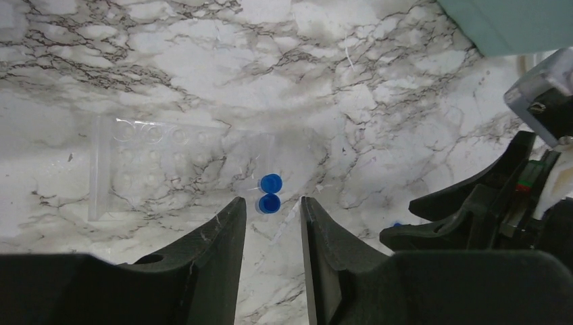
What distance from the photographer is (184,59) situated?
0.25 metres

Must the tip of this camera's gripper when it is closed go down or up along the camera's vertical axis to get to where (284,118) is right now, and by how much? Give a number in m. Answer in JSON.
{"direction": "up", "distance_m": 0.064}

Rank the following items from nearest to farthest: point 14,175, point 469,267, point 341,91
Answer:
point 469,267, point 14,175, point 341,91

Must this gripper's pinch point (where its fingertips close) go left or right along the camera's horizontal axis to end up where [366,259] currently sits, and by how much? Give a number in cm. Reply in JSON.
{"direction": "right", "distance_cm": 2.6}

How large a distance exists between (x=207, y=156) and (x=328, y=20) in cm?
17.6

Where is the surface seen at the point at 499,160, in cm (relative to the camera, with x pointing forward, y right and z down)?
(20.3, 14.7, -0.4)

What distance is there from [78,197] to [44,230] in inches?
1.36

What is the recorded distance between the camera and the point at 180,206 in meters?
0.26

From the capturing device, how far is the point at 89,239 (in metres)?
0.24

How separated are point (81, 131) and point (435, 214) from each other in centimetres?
31.0

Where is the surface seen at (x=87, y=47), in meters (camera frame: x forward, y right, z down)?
(0.223, -0.156, -0.092)

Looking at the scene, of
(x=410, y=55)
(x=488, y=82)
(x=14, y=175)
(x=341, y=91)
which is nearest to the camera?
(x=14, y=175)

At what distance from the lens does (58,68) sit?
219 millimetres

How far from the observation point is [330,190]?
0.30 meters

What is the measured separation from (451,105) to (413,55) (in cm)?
7.9

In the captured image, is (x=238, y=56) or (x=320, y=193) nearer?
(x=238, y=56)

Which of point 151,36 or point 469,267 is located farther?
point 151,36

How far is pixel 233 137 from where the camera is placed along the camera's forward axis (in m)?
0.27

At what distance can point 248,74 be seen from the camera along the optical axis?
26.6 cm

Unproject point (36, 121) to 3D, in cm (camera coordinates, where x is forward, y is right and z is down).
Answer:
(21.7, -19.0, -3.3)

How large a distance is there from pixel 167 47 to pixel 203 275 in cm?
22.5

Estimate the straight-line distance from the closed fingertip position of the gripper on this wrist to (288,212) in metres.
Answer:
0.14

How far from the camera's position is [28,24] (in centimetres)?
21.1

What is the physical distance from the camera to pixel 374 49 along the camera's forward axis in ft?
1.01

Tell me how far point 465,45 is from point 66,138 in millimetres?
421

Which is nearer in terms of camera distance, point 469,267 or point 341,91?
point 469,267

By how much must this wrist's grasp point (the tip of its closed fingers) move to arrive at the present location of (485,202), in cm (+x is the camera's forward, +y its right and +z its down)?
(1.1, 11.6, 0.2)
